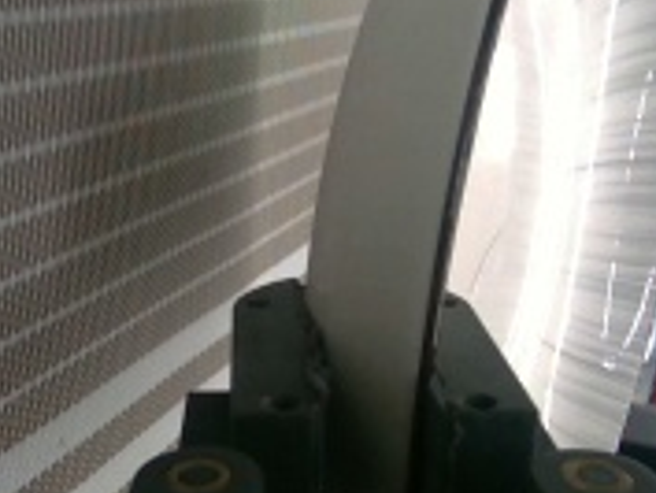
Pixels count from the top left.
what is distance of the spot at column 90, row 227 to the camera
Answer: 18.2 cm
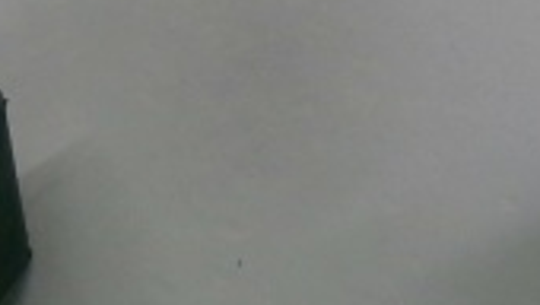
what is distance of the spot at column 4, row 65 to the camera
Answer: 10.7 cm
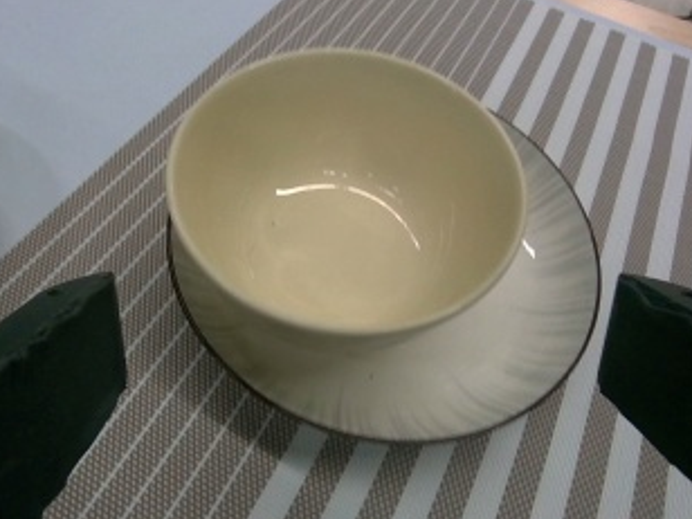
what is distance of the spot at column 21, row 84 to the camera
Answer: 26.1 cm
